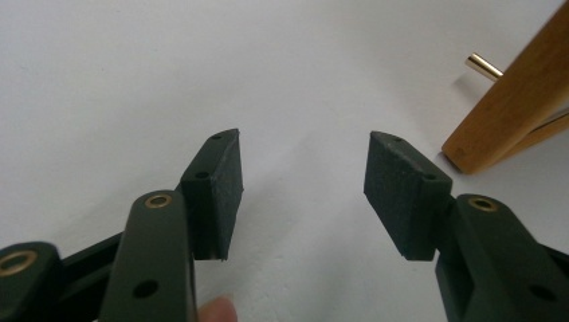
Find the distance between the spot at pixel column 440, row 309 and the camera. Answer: about 11.8 centimetres
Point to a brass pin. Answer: column 485, row 65
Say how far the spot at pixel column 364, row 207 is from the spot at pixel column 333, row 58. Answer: about 9.9 centimetres
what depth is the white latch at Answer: not in this picture
